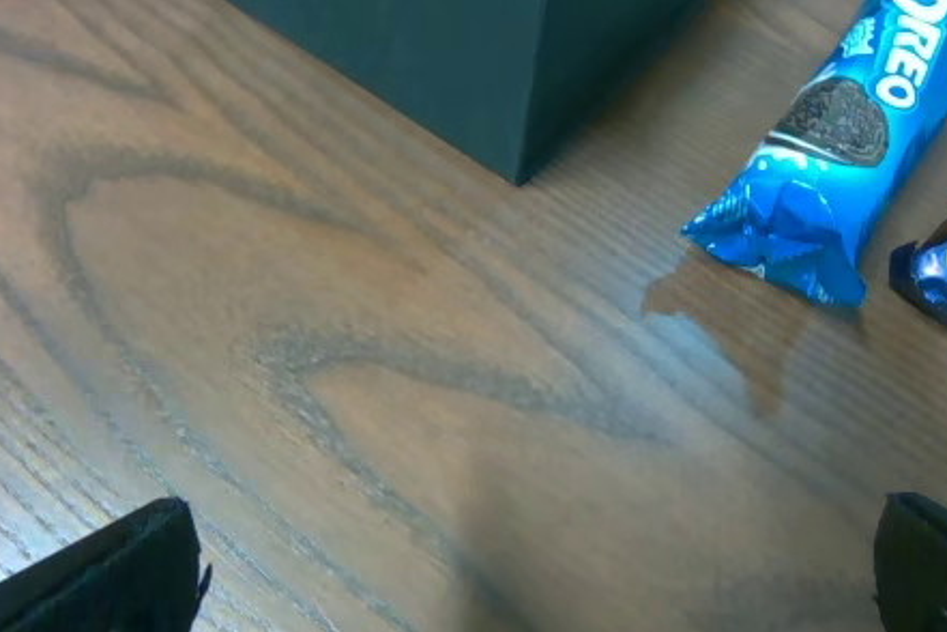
Q: If the gripper is at the image centre, which way, left or right, must it move in the image to get away from the blue Oreo pack?
1: right
2: left
A: 2
Q: After spinning the image a half circle, would the blue Oreo pack lie right or left of centre?
1: left
2: right
A: 1
